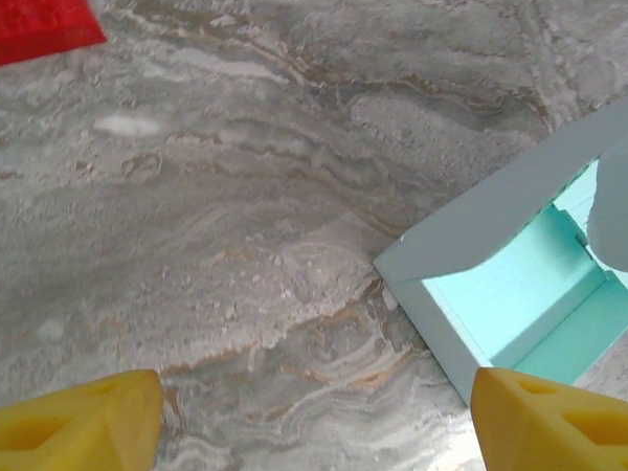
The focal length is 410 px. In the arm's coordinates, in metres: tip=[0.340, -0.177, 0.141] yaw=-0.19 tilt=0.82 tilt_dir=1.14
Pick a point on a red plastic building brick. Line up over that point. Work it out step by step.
Red plastic building brick: at (19, 24)
Spot straight below the gripper: (255, 388)
Error right in the picture ≈ -0.134 m
Error up in the picture ≈ 0.176 m
Picture right, in the arm's axes = (cos(yaw), sin(yaw)) = (cos(-0.19), sin(-0.19)) = (0.982, -0.189)
Picture up, in the arm's axes = (-sin(yaw), cos(yaw)) = (0.189, 0.982)
Move = error right × picture right + error up × picture up = -0.134 × (0.982, -0.189) + 0.176 × (0.189, 0.982) = (-0.098, 0.198) m
Goal = tip + move = (0.340, -0.177) + (-0.098, 0.198) = (0.242, 0.021) m
Length of the move = √((-0.098)² + 0.198²) = 0.221 m
Already lined up (within 0.02 m)? 0.221 ≥ 0.02, so no
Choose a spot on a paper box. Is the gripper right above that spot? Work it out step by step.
Paper box: at (517, 277)
Spot straight below the gripper: (255, 388)
Error right in the picture ≈ 0.165 m
Error up in the picture ≈ 0.066 m
Picture right, in the arm's axes = (cos(yaw), sin(yaw)) = (cos(-0.19), sin(-0.19)) = (0.982, -0.189)
Picture up, in the arm's axes = (-sin(yaw), cos(yaw)) = (0.189, 0.982)
Move = error right × picture right + error up × picture up = 0.165 × (0.982, -0.189) + 0.066 × (0.189, 0.982) = (0.175, 0.034) m
Goal = tip + move = (0.340, -0.177) + (0.175, 0.034) = (0.515, -0.143) m
Length of the move = √(0.175² + 0.034²) = 0.178 m
Lined up (within 0.02 m)? 0.178 ≥ 0.02, so no
